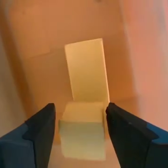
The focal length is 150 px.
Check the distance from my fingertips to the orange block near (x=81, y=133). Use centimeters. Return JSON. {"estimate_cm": 1.5}
